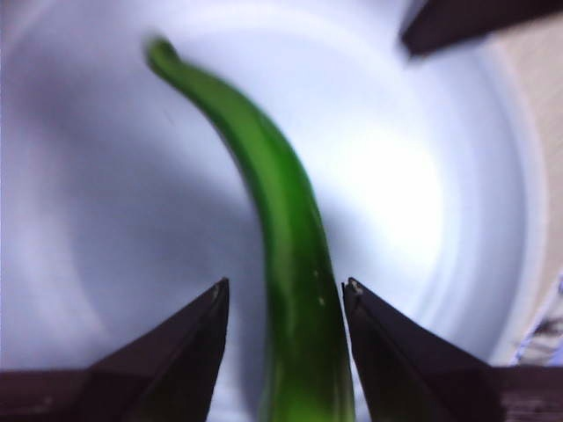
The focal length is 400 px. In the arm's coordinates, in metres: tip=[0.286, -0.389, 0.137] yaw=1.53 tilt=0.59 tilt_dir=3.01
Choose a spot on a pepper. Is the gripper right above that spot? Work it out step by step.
Pepper: at (281, 211)
Spot straight below the gripper: (285, 293)
Error right in the picture ≈ -0.001 m
Error up in the picture ≈ 0.033 m
Picture right, in the arm's axes = (cos(yaw), sin(yaw)) = (cos(1.53), sin(1.53)) = (0.041, 0.999)
Picture up, in the arm's axes = (-sin(yaw), cos(yaw)) = (-0.999, 0.041)
Move = error right × picture right + error up × picture up = -0.001 × (0.041, 0.999) + 0.033 × (-0.999, 0.041) = (-0.033, 0.000) m
Target = tip + move = (0.286, -0.389) + (-0.033, 0.000) = (0.253, -0.389) m
Distance to move = √((-0.033)² + 0.000²) = 0.033 m
Lined up (within 0.02 m)? 0.033 ≥ 0.02, so no
